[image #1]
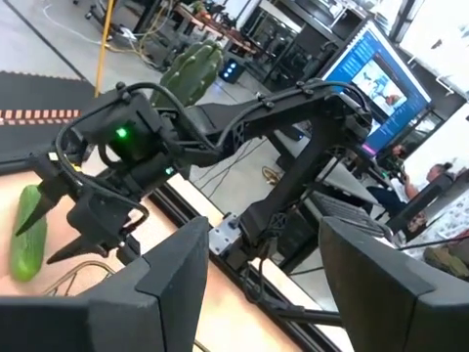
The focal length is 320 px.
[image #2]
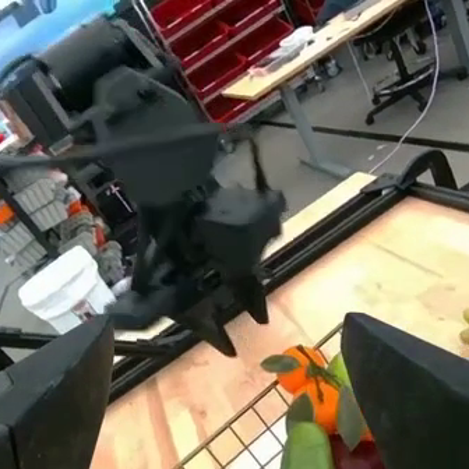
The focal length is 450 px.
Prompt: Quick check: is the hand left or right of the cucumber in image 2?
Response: left

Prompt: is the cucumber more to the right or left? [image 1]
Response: left

